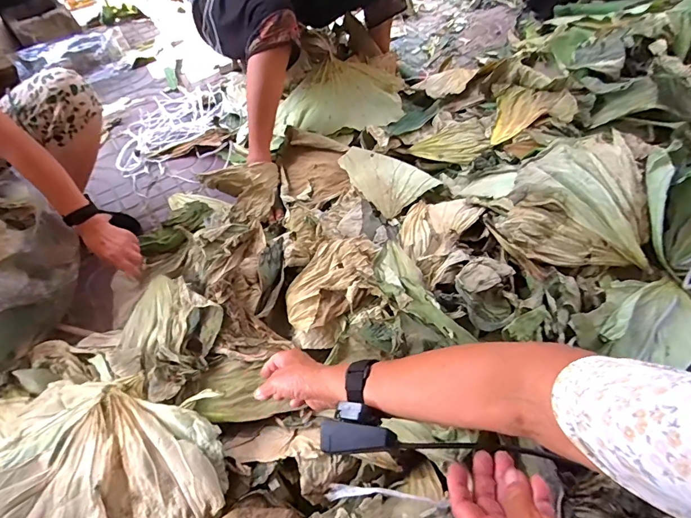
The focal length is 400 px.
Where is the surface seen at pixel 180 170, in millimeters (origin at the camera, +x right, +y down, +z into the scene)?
(-472, -253, 1135)

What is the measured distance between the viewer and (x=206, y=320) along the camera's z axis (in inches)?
27.53

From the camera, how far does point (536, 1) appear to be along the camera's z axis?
4.675 ft

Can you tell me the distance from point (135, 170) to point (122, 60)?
1.964ft

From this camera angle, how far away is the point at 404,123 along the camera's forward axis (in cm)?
110.7

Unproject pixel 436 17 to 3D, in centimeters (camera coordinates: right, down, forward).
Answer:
(37.3, -99.0, 163.1)

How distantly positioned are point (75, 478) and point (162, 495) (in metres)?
0.154

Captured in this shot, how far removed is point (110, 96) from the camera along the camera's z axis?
144.6cm

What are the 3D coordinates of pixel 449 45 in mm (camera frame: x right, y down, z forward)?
(392, -806, 1499)

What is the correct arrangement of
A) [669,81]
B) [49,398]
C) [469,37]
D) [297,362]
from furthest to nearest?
[469,37]
[669,81]
[49,398]
[297,362]

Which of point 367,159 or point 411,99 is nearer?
point 367,159

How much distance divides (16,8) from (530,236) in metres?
1.793

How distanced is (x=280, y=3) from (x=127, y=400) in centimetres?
90.0

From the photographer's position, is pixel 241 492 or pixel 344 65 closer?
pixel 241 492

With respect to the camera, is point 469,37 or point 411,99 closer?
point 411,99

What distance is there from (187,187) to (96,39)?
0.756m

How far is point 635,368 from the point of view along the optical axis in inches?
9.63

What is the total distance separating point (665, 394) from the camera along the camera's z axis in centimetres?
21.3

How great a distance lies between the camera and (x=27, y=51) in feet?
4.243

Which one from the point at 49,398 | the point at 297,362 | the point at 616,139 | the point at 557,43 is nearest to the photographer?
the point at 297,362

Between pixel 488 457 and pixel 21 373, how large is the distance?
2.777 ft

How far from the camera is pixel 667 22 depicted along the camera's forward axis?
3.393 ft

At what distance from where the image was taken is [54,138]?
819 millimetres
